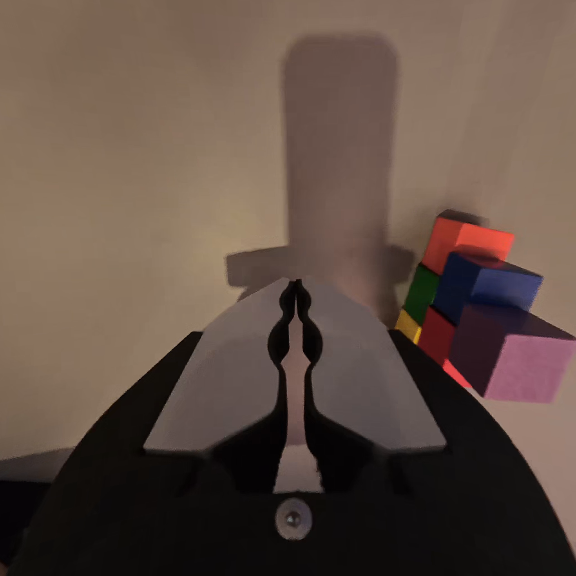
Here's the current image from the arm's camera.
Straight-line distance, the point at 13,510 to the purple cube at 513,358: 278 mm.
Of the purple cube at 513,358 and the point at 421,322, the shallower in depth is the purple cube at 513,358.
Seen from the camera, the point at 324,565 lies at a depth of 44 mm.
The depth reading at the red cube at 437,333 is 133 mm.
